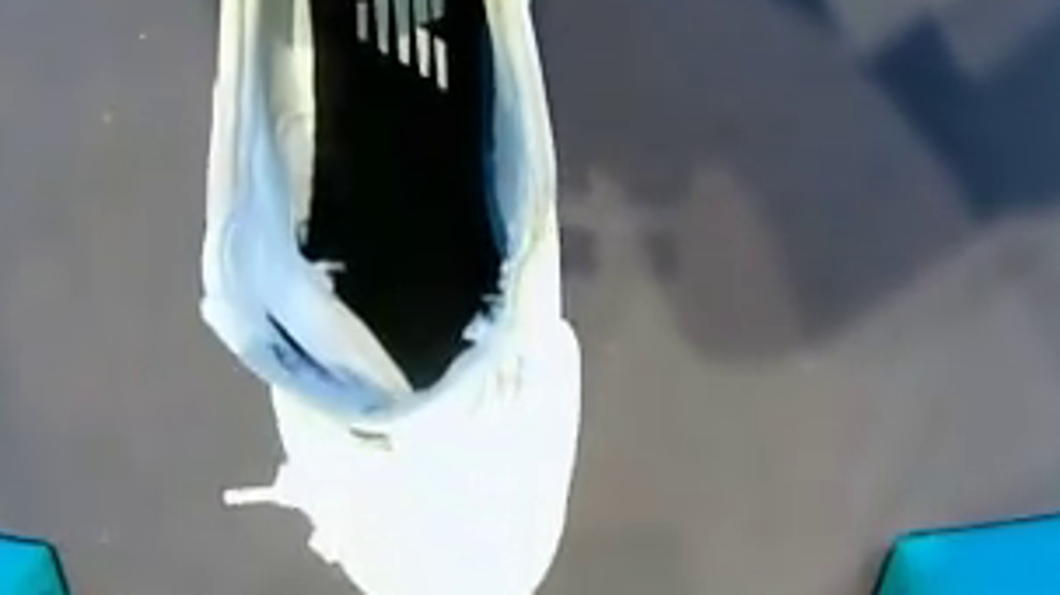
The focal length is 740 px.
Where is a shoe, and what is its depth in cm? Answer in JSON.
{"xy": [379, 176], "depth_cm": 22.3}
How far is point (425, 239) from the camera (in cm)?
22.7
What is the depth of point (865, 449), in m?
0.29
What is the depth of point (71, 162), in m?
0.26
